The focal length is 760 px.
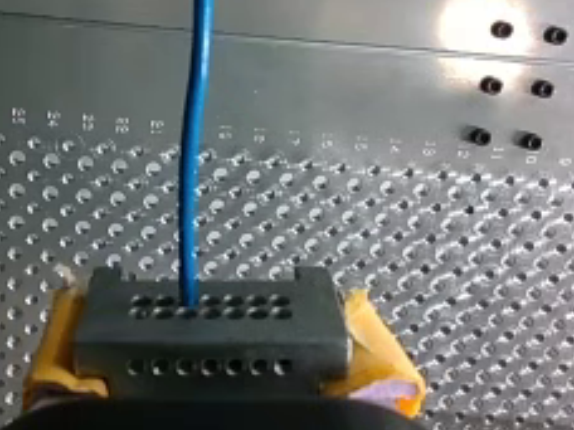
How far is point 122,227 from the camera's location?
0.450 meters

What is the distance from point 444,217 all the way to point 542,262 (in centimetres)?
7.1

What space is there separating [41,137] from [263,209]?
13.8 centimetres

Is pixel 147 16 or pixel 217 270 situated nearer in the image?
pixel 147 16

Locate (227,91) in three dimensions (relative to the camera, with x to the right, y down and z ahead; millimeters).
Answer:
(-34, -71, 431)

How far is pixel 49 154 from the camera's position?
43.0 cm

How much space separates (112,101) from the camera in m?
0.425

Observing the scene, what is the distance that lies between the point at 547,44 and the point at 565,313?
169 millimetres

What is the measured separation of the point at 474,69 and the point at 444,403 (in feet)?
0.713

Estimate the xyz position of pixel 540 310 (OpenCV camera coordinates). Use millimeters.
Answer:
(157, 60, 499)

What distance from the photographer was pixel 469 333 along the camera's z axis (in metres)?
0.498

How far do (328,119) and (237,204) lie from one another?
73 millimetres

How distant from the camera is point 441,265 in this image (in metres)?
0.481

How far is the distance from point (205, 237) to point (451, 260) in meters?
0.152

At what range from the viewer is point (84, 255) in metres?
0.452

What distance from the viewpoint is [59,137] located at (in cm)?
42.8

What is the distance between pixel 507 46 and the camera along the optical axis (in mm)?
443

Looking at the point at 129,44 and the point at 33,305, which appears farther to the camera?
the point at 33,305

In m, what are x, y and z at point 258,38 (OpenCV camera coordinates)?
(-0.016, -0.099, 0.425)

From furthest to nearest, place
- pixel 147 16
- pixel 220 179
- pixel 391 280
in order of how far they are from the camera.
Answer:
pixel 391 280
pixel 220 179
pixel 147 16

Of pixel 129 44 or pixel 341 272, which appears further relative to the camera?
pixel 341 272

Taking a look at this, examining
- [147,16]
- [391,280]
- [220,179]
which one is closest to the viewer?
[147,16]

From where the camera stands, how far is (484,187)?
0.468 metres
